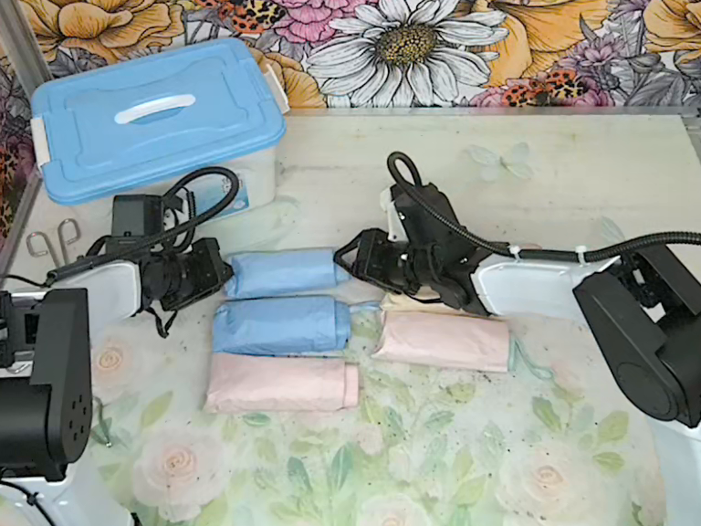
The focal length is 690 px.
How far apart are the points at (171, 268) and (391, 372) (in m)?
0.320
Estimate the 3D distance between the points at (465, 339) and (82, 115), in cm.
62.0
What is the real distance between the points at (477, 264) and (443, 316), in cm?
22.2
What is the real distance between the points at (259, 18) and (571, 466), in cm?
80.0
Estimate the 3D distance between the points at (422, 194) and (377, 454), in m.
0.331
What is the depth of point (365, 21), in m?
1.136
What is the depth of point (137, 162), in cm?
93.7
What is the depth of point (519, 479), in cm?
84.4
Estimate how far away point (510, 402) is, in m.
0.904
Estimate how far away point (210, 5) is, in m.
1.116
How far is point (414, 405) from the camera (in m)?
0.901
